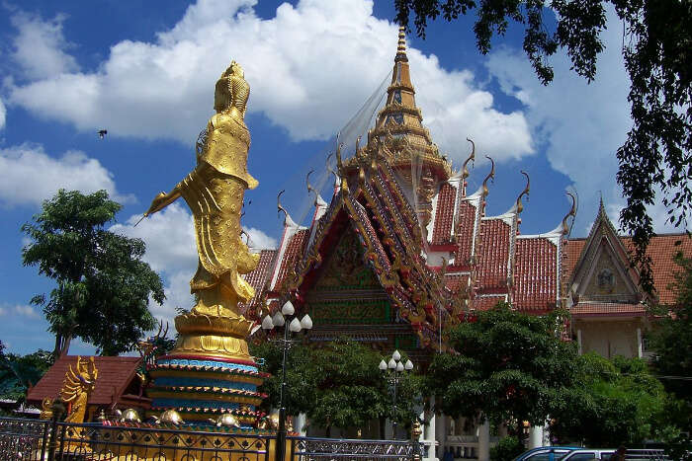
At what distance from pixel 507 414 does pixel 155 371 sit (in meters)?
8.02

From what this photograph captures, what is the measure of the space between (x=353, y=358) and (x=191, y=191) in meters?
6.40

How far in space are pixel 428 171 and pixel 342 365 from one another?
35.1ft

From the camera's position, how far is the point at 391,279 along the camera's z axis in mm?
21500

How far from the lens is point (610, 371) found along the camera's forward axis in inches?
878

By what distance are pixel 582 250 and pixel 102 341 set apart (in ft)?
64.7

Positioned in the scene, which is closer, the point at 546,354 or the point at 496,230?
the point at 546,354

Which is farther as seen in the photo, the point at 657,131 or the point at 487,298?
the point at 487,298

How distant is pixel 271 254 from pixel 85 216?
7951 millimetres

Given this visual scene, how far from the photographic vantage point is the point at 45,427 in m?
8.91

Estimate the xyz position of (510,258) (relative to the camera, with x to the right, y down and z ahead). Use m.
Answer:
(5.30, 0.89, 25.61)

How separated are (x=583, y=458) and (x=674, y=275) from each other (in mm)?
7532

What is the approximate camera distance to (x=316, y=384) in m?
19.9

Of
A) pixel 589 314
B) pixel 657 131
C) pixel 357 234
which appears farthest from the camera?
pixel 589 314

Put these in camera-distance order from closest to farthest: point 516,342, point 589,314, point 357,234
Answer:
point 516,342, point 357,234, point 589,314

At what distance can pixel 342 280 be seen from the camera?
922 inches

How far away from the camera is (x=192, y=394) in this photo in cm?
1424

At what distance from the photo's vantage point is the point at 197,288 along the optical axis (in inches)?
612

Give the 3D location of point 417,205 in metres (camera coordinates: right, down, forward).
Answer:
(2.45, -0.84, 27.14)

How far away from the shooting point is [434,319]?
21.1 meters

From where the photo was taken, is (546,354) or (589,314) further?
(589,314)

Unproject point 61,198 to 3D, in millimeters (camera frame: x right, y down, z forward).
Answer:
(-11759, -1309, 32906)

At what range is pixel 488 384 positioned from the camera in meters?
17.3
